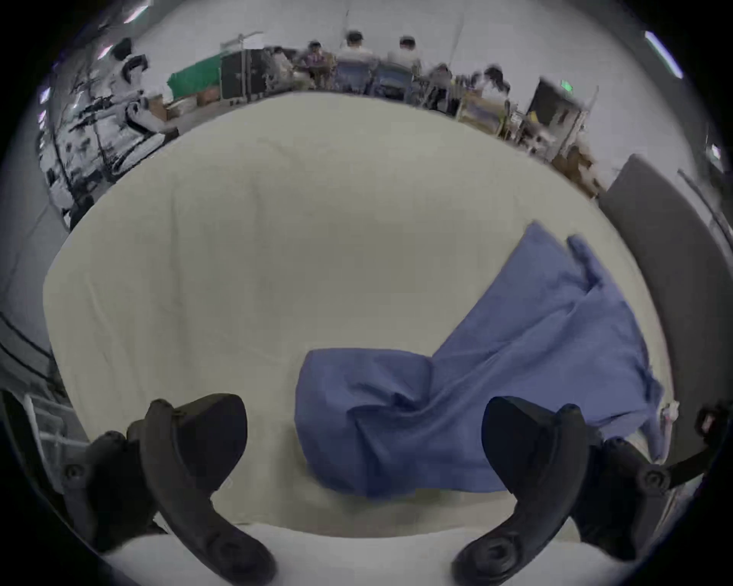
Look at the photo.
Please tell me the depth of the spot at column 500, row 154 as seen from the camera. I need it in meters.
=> 0.587 meters
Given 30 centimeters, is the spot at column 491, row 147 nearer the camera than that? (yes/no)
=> No
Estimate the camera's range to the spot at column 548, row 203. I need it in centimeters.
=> 42.2 centimeters
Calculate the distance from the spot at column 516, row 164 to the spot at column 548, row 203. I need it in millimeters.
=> 266 millimeters
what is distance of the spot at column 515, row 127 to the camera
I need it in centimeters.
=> 209.2 centimeters
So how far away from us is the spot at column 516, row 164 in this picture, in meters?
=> 0.568 meters
